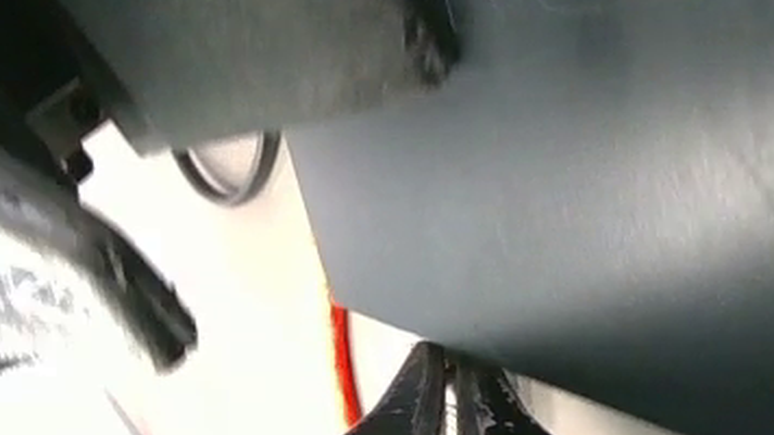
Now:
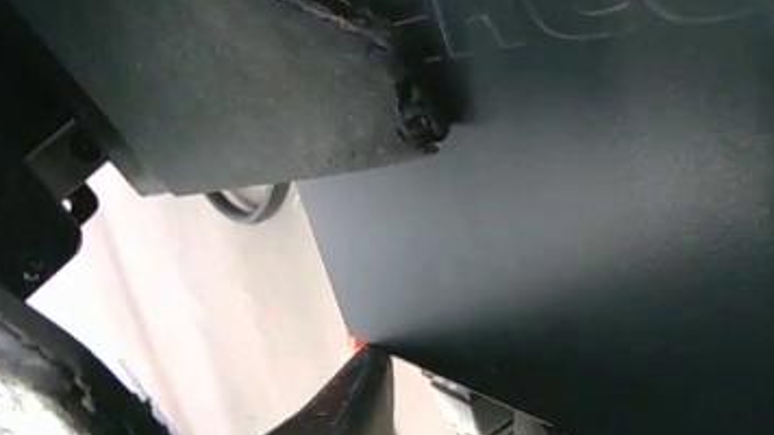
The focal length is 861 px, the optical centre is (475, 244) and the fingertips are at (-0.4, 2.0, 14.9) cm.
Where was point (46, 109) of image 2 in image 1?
[51, 68]
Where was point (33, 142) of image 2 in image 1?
[35, 99]
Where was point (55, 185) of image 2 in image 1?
[53, 145]
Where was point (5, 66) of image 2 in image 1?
[10, 24]
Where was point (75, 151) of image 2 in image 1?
[75, 113]
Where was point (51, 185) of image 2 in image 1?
[49, 145]
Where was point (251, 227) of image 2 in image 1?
[230, 211]
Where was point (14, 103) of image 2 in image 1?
[18, 61]
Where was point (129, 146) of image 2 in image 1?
[133, 101]
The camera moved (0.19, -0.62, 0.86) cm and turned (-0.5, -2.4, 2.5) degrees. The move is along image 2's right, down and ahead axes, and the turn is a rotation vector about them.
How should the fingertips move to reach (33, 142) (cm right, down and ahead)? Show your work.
Match in image 1: (35, 99)
Lens distortion: small
Corrected for the turn = (35, 99) rotated by (0.5, 2.4, -2.5) degrees = (73, 112)
Parallax in x = 73 - 33 = 40 px
Pixels from centre = 73 - 475 = -402 px
Depth = (focal length * move right - pixels from centre * move ahead) / parallax = (861 * 0.19 - (-402) * 0.86) / 40 = (163.59 - (-345.72)) / 40 = 509.31 / 40 = 12.7 cm
Right of the camera = (x - centre x) * depth / focal length = (33 - 475) * 12.7 / 861 = -6.5 cm
Down from the camera = (y - centre y) * depth / focal length = (142 - 244) * 12.7 / 861 = -1.5 cm
Offset = (right, down, depth) - fingertips = (-6.5, -1.5, 12.7) - (-0.4, 2.0, 14.9) = (-6.1, -3.5, -2.2) cm
Between the fingers? no
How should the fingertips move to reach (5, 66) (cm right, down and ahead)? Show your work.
Match in image 1: (10, 24)
Lens distortion: small
Corrected for the turn = (10, 24) rotated by (0.5, 2.4, -2.5) degrees = (46, 40)
Parallax in x = 46 - 5 = 41 px
Pixels from centre = 46 - 475 = -429 px
Depth = (focal length * move right - pixels from centre * move ahead) / parallax = (861 * 0.19 - (-429) * 0.86) / 41 = (163.59 - (-368.94)) / 41 = 532.53 / 41 = 13.0 cm
Right of the camera = (x - centre x) * depth / focal length = (5 - 475) * 13.0 / 861 = -7.1 cm
Down from the camera = (y - centre y) * depth / focal length = (66 - 244) * 13.0 / 861 = -2.7 cm
Offset = (right, down, depth) - fingertips = (-7.1, -2.7, 13.0) - (-0.4, 2.0, 14.9) = (-6.7, -4.7, -1.9) cm
Between the fingers? no
